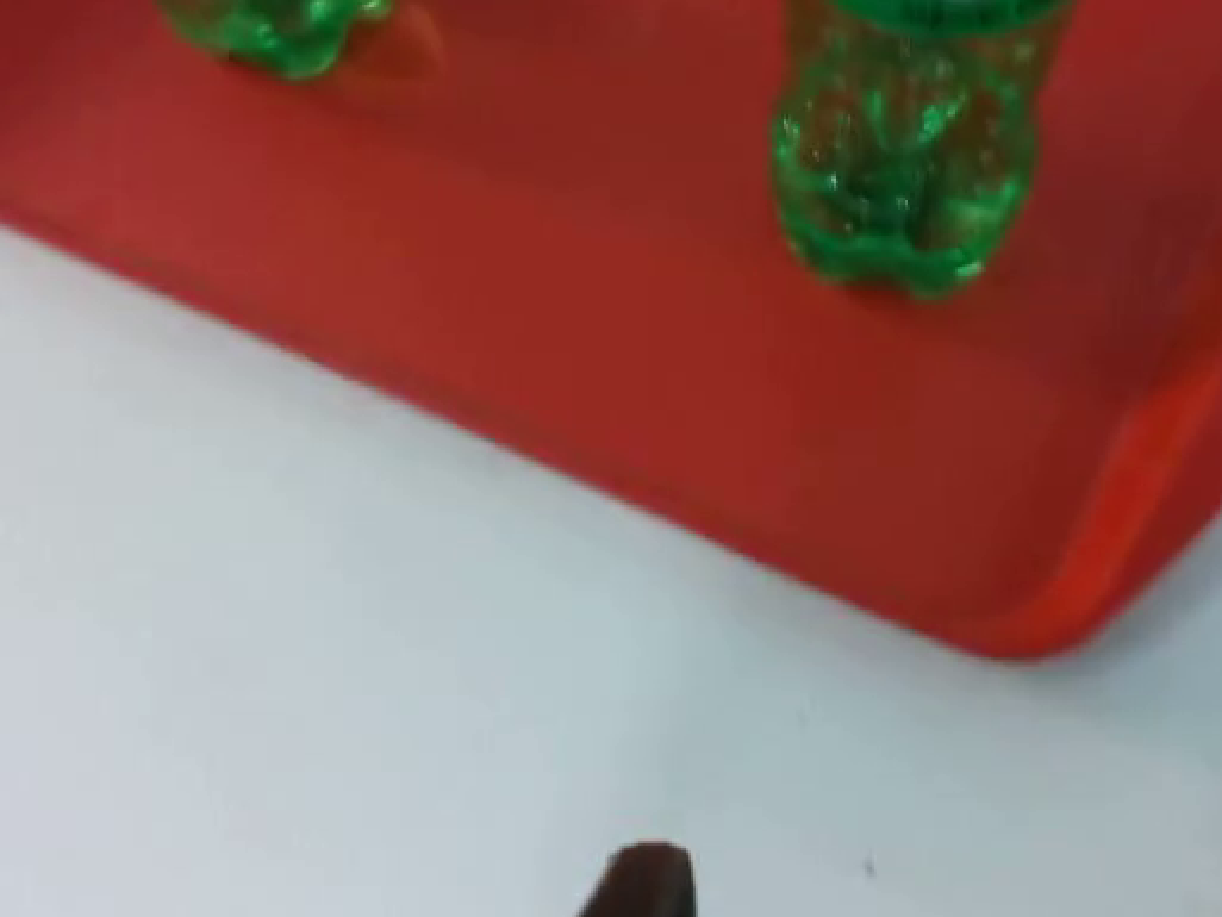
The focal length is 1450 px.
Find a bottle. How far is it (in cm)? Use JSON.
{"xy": [923, 34], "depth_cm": 27.0}
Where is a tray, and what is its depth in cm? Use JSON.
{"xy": [506, 220], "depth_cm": 36.0}
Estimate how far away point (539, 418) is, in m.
0.33
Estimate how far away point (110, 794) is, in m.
0.31
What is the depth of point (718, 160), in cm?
36.7
